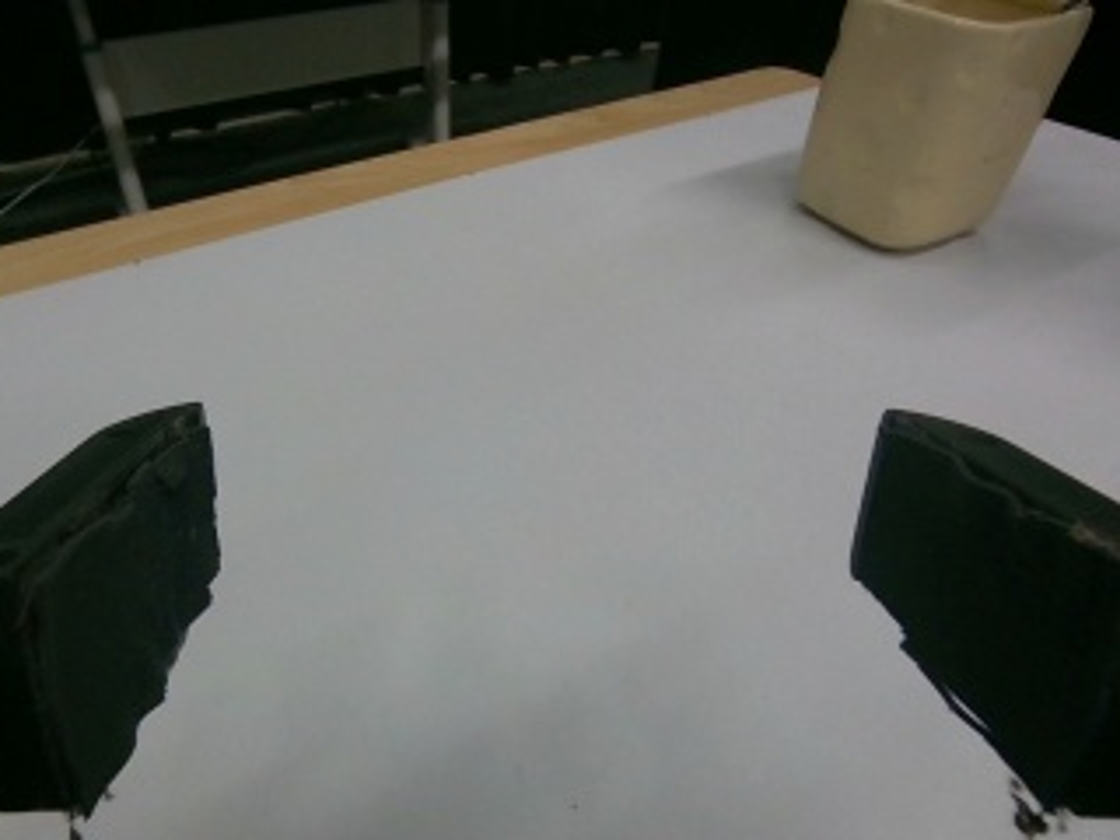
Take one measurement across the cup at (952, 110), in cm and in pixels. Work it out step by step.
True span ≈ 10.4 cm
Endpoints: (835, 51), (1026, 147)
Span in pixels = √((1026 − 835)² + (147 − 51)²) = 214 px
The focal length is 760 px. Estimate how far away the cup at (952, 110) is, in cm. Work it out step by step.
Distance = focal length × true span / span in pixels = 760 × 10.4 / 214 = 36.9 cm
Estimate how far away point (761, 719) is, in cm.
20.4
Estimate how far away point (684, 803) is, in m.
0.19
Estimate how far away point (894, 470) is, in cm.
8.7
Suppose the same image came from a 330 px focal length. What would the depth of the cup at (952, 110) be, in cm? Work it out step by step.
Distance = focal length × true span / span in pixels = 330 × 10.4 / 214 = 16.0 cm
